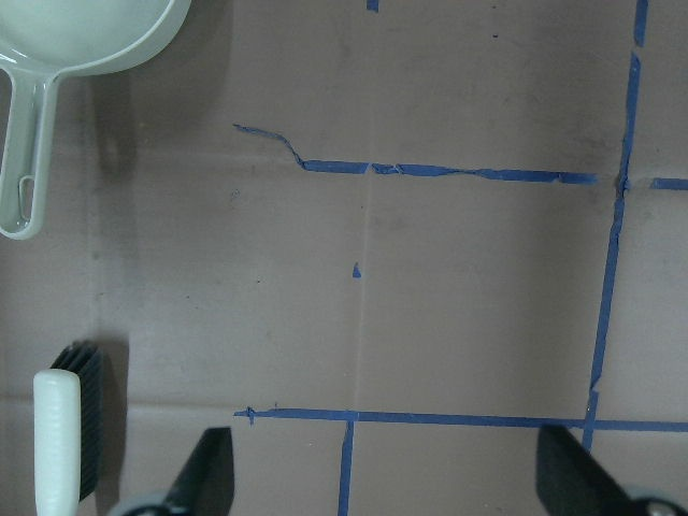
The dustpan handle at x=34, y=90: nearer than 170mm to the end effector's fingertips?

No.

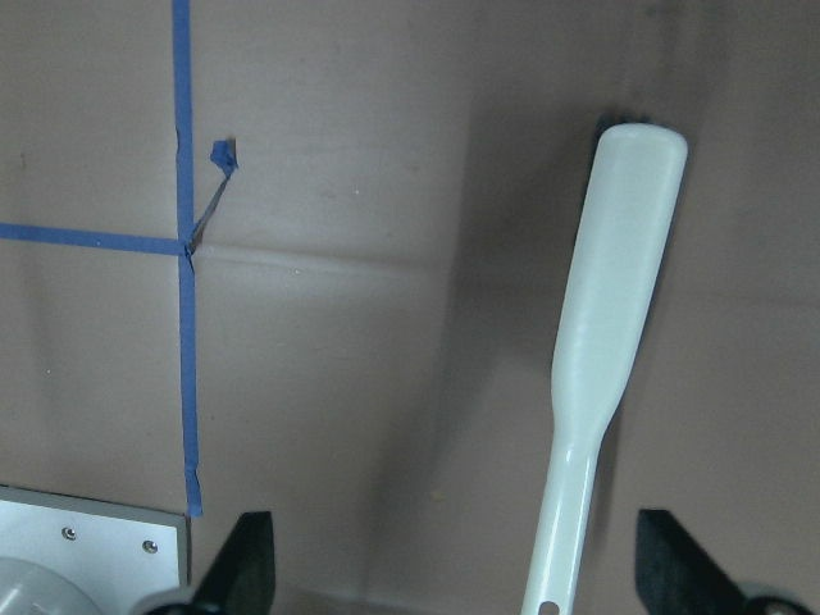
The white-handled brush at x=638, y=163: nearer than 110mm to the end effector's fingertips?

No.

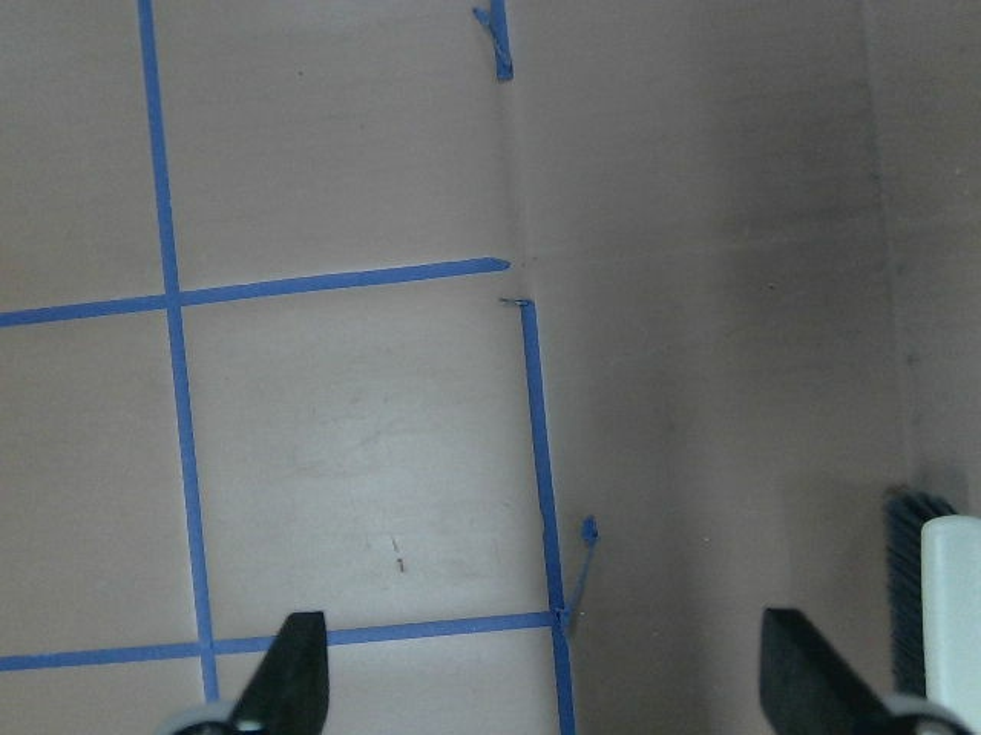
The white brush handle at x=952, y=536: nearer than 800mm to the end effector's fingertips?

Yes.

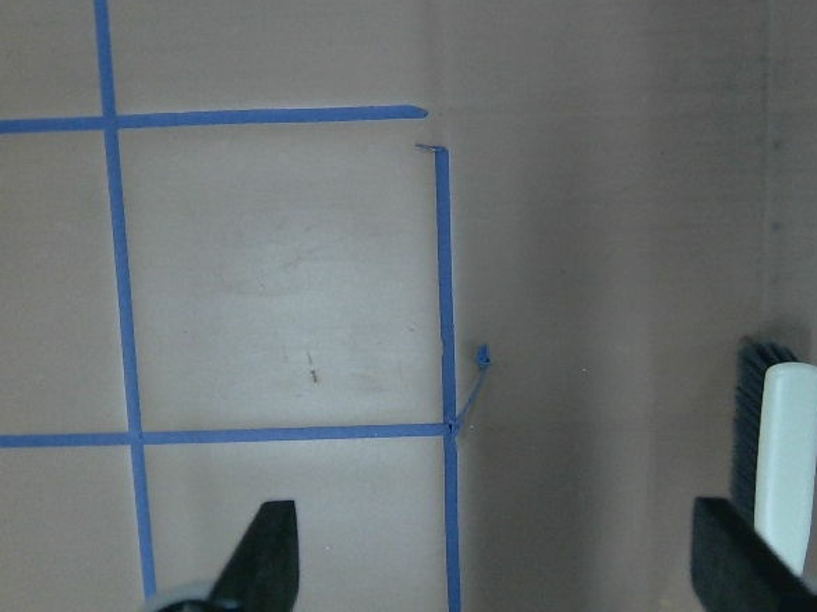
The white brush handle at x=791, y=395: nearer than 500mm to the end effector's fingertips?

Yes.

